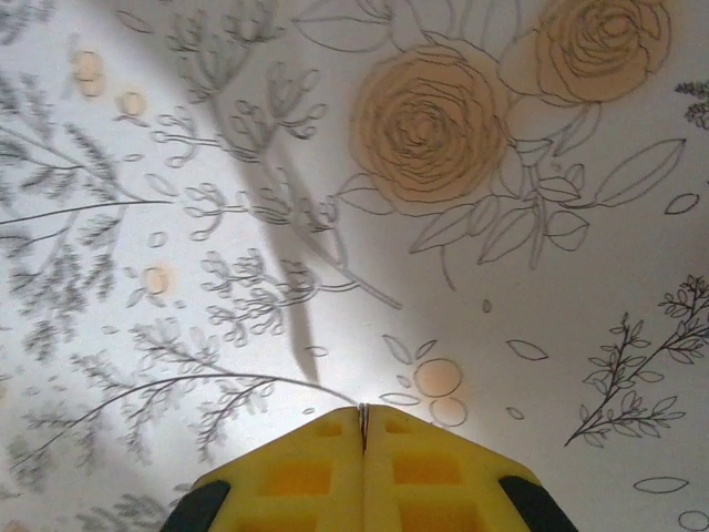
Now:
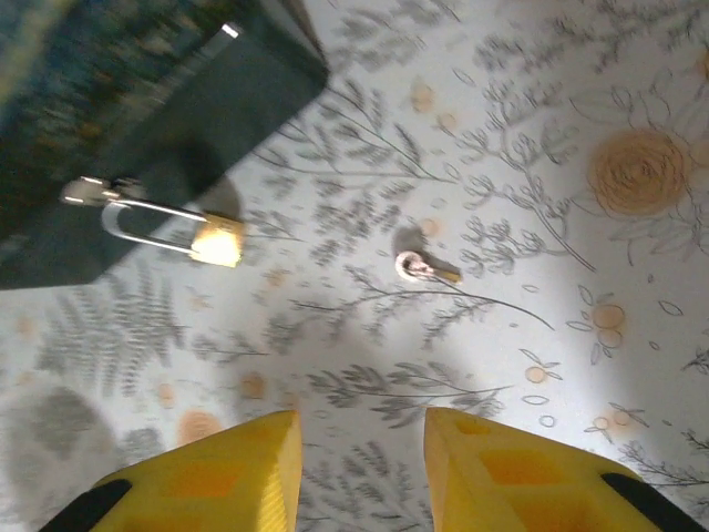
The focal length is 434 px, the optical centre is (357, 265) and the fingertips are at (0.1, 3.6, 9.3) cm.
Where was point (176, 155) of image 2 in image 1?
out of view
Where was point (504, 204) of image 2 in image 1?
[245, 223]
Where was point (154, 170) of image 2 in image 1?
out of view
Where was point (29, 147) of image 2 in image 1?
out of view
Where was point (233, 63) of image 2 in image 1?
out of view
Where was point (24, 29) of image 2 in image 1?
out of view
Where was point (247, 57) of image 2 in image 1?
out of view
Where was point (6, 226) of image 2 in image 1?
out of view
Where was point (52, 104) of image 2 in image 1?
out of view
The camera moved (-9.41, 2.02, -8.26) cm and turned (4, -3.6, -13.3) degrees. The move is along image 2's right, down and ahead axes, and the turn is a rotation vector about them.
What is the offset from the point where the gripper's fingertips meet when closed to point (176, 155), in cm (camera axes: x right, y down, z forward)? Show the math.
Match in image 1: out of view, so can't triangulate
Estimated depth ≈ 22.4 cm
Right of the camera = (x − centre x) × depth / focal length = (176 − 357) × 22.4 / 434 = -9.3 cm
Down from the camera = (y − centre y) × depth / focal length = (155 − 265) × 22.4 / 434 = -5.7 cm
From the fingertips = (right, down, depth) − fingertips = (-9.3, -5.7, 22.4) − (0.1, 3.6, 9.3) = (-9.4, -9.3, 13.1) cm
Is that point where the fingertips would close? no
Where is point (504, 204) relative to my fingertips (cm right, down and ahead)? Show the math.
Match in image 1: (245, 223)
Lens distortion: small
Corrected for the turn = (245, 223) rotated by (-4, 3.6, 13.3) degrees = (283, 233)
Shift in x = 283 − 504 = -221 px
Pixels from centre = 283 − 357 = -74 px
Depth = (focal length × move right − pixels from centre × move ahead) / shift = (434 × (-9.41) − (-74) × (-8.26)) / (-221) = (-4083.94 − 611.24) / (-221) = -4695.18 / (-221) = 21.2 cm
Right of the camera = (x − centre x) × depth / focal length = (504 − 357) × 21.2 / 434 = 7.2 cm
Down from the camera = (y − centre y) × depth / focal length = (204 − 265) × 21.2 / 434 = -3.0 cm
From the fingertips = (right, down, depth) − fingertips = (7.2, -3.0, 21.2) − (0.1, 3.6, 9.3) = (7.1, -6.6, 11.9) cm
Is that point where the fingertips would close? no
